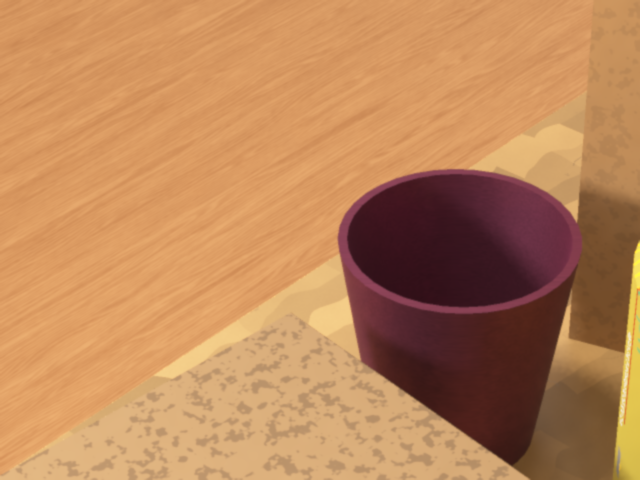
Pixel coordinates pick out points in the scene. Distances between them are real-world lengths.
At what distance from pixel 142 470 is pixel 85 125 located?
5.292 ft

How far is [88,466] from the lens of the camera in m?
0.541

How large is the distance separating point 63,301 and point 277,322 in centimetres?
130.5

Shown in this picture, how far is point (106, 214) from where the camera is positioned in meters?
1.990

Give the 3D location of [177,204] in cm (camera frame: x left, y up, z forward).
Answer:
(14.8, 3.7, 200.2)

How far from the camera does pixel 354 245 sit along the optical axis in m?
0.623

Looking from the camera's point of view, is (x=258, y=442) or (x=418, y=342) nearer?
(x=258, y=442)

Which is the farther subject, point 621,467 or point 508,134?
point 508,134

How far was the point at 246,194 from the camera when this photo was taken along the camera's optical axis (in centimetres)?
201.4

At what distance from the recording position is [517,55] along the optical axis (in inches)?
87.80

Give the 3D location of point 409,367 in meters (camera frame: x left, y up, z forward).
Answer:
(-0.028, -0.040, 0.603)

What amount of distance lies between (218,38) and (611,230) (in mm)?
1645

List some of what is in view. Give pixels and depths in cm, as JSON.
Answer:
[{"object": "cup", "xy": [462, 265], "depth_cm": 65.5}]

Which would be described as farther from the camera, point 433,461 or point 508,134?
point 508,134

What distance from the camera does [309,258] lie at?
1.923 metres

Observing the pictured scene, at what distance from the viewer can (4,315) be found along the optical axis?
1858mm

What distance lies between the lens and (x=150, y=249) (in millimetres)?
1940

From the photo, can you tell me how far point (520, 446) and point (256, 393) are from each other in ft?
0.376
